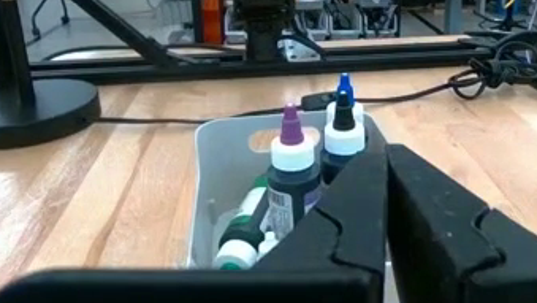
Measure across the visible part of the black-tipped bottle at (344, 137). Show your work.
Physical span ~ 2.7 cm
Edges: (323, 136), (364, 139)
Span in pixels = sqrt((364 - 323)**2 + (139 - 136)**2) = 41 px
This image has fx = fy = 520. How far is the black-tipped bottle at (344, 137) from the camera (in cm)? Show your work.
Distance from the camera = focal length * physical span / span in pixels = 520 * 2.7 / 41 = 34.2 cm
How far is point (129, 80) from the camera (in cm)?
72.8
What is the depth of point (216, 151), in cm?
40.5
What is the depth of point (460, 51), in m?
0.80
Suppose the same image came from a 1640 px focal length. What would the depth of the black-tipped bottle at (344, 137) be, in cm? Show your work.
Distance from the camera = focal length * physical span / span in pixels = 1640 * 2.7 / 41 = 108.0 cm
